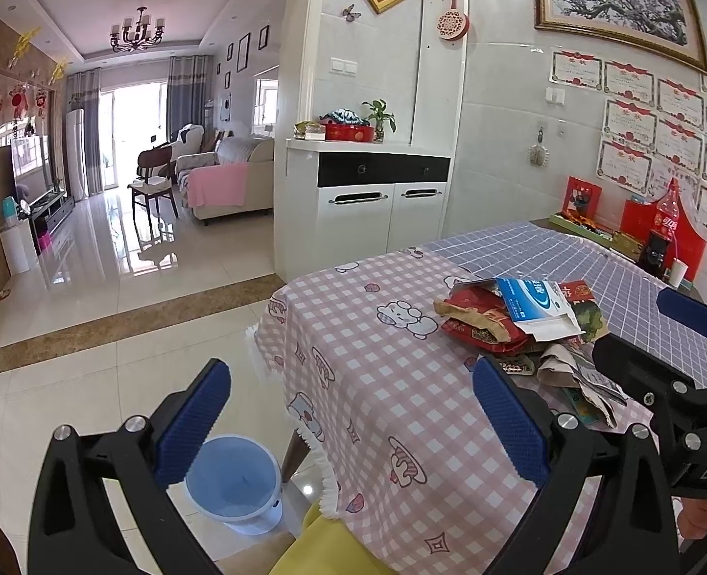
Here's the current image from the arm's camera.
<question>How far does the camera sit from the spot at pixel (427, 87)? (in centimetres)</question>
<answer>approx. 151.4 cm</answer>
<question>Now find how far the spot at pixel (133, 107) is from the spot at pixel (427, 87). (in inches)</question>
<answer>approx. 204.9 in</answer>
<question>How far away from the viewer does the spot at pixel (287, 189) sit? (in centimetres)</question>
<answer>approx. 142.7 cm</answer>
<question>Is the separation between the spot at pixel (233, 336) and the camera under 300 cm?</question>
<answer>yes</answer>
